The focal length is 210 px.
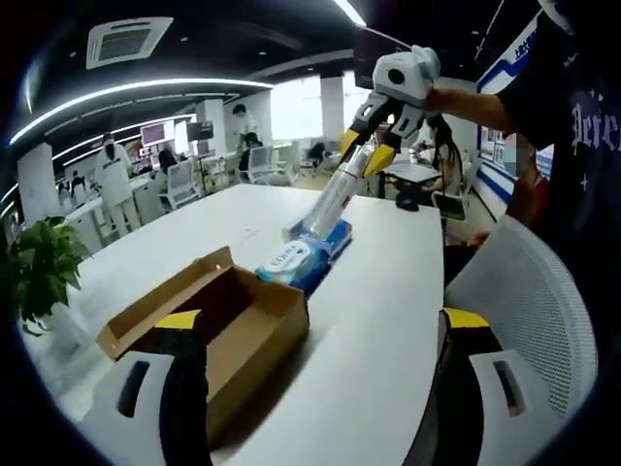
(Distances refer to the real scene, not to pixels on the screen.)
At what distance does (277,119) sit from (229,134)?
2.073 meters

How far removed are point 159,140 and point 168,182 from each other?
1105 millimetres

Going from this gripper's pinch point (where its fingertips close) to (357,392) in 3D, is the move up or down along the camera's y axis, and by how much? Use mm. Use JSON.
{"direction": "down", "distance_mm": 181}

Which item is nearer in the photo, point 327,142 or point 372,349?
point 372,349

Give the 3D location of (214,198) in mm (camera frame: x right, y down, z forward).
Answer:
(-573, -144, 1024)

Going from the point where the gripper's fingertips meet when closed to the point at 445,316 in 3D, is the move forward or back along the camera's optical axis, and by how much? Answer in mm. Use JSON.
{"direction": "back", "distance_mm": 33}

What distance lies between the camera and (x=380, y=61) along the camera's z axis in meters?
0.186

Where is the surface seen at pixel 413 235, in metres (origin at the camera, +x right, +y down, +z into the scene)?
(0.296, 0.034, 0.593)

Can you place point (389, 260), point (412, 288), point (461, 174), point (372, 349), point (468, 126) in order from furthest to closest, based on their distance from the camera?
point (468, 126), point (461, 174), point (389, 260), point (412, 288), point (372, 349)

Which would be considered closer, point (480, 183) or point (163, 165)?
point (163, 165)

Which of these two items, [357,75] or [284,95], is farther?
[284,95]

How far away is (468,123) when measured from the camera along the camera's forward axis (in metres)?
3.199

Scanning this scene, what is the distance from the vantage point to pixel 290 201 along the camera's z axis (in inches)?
35.75

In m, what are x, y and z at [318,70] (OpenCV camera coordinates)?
(-0.006, -4.083, 4.328)

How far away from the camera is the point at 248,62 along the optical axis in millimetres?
3576

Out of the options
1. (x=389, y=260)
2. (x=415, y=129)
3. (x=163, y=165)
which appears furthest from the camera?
(x=163, y=165)

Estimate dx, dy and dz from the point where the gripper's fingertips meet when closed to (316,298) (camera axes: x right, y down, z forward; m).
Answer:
(-0.002, 0.096, 0.264)

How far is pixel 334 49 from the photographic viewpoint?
3.378 metres

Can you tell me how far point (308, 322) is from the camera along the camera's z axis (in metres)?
0.311

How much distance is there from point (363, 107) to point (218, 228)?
640mm

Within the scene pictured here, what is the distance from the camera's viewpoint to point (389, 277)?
432 millimetres

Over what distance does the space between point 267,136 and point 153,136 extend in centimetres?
391.9

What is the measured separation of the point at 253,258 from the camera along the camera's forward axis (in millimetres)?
518

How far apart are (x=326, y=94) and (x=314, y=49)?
1419 mm

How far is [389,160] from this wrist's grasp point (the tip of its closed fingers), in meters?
0.183

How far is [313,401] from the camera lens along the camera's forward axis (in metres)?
0.200

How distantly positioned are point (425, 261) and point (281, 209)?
1.887ft
